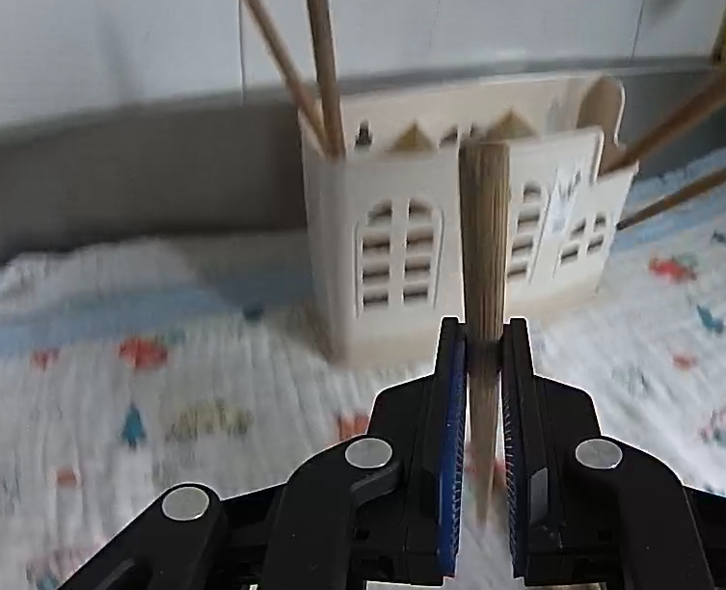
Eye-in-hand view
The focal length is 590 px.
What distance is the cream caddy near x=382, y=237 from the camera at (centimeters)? Maybe 29.1 cm.
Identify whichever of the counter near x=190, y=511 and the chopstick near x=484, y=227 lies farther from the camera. The chopstick is more distant.
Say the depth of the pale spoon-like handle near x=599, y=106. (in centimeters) 33.6 cm or so.
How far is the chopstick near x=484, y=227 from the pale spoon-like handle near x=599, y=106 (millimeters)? Somewhere around 283 mm.
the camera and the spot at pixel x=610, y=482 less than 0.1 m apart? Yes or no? Yes.
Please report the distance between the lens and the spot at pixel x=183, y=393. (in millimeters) Looks like 337 mm.
